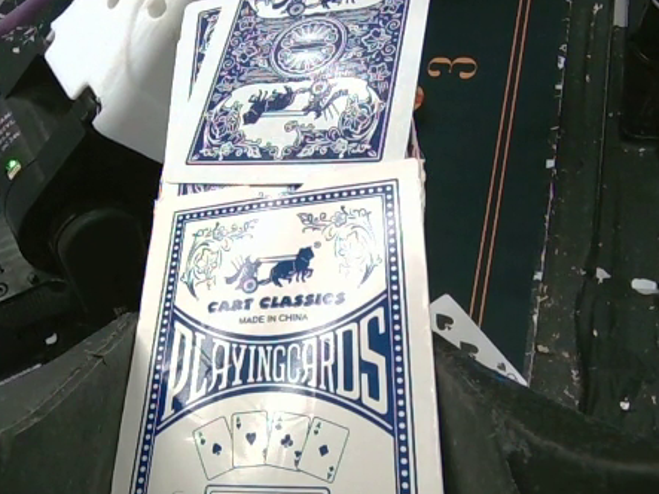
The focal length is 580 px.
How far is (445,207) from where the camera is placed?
0.492 metres

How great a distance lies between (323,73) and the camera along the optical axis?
0.497 ft

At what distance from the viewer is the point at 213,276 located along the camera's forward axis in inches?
5.08

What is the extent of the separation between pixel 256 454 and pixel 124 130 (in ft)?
0.454

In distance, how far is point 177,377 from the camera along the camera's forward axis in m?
0.118

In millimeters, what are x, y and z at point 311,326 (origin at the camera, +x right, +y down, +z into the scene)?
(-4, 16, 118)

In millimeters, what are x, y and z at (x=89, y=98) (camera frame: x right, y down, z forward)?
(-84, -52, 200)

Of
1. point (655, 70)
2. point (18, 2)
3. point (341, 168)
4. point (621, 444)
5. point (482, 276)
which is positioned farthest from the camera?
point (18, 2)

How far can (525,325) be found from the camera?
17.20 inches

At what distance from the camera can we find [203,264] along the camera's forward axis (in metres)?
0.131

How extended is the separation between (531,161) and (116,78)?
0.390m

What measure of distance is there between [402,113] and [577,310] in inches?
13.88

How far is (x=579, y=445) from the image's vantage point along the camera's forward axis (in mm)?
70

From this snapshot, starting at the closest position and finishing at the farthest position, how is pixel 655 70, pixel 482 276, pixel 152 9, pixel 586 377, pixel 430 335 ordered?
pixel 430 335 → pixel 152 9 → pixel 586 377 → pixel 482 276 → pixel 655 70

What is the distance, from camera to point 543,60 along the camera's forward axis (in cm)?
55.3

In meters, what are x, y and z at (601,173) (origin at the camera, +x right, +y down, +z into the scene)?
(0.220, -0.060, 0.492)

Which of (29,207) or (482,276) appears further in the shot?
(482,276)

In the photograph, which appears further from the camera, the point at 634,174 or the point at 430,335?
the point at 634,174

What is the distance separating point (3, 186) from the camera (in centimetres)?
21.6

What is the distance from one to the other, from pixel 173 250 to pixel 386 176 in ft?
0.170

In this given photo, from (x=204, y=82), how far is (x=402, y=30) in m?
0.055

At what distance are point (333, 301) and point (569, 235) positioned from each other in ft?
1.297

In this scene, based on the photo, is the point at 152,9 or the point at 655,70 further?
the point at 655,70
